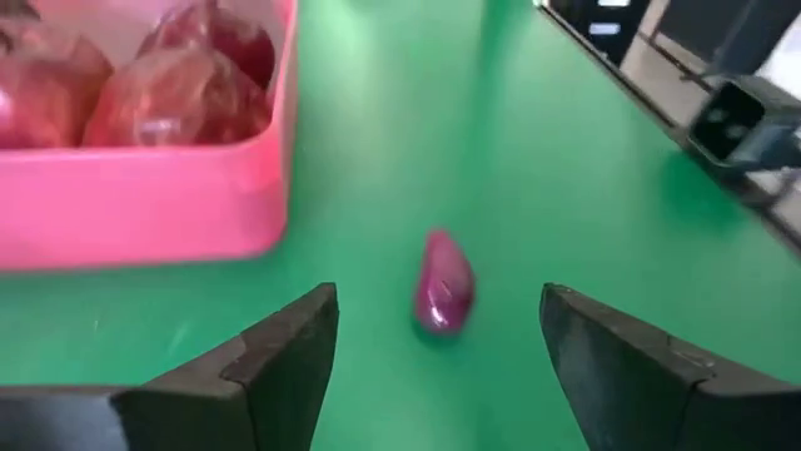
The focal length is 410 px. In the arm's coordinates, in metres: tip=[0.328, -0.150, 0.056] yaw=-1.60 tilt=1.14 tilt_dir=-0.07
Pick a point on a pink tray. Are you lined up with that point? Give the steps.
Pink tray: at (107, 207)
Spot straight below the gripper: (415, 398)
Gap right in the image ≈ -0.124 m
Gap up in the image ≈ 0.050 m
Image right, in the arm's axes = (cos(yaw), sin(yaw)) = (cos(-1.60), sin(-1.60)) = (-0.029, -1.000)
Image up, in the arm's axes = (-sin(yaw), cos(yaw)) = (1.000, -0.029)
Move = gap right × image right + gap up × image up = -0.124 × (-0.029, -1.000) + 0.050 × (1.000, -0.029) = (0.054, 0.123) m
New position = tip + move = (0.328, -0.150) + (0.054, 0.123) = (0.382, -0.027) m
Distance to move = √(0.054² + 0.123²) = 0.134 m
Lined up (within 0.02 m)? 0.134 ≥ 0.02, so no
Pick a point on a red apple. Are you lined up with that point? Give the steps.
Red apple: at (195, 24)
Spot straight below the gripper: (415, 398)
Gap right in the image ≈ -0.135 m
Gap up in the image ≈ 0.188 m
Image right, in the arm's axes = (cos(yaw), sin(yaw)) = (cos(-1.60), sin(-1.60)) = (-0.029, -1.000)
Image up, in the arm's axes = (-sin(yaw), cos(yaw)) = (1.000, -0.029)
Move = gap right × image right + gap up × image up = -0.135 × (-0.029, -1.000) + 0.188 × (1.000, -0.029) = (0.192, 0.130) m
New position = tip + move = (0.328, -0.150) + (0.192, 0.130) = (0.520, -0.020) m
Distance to move = √(0.192² + 0.130²) = 0.232 m
Lined up (within 0.02 m)? 0.232 ≥ 0.02, so no
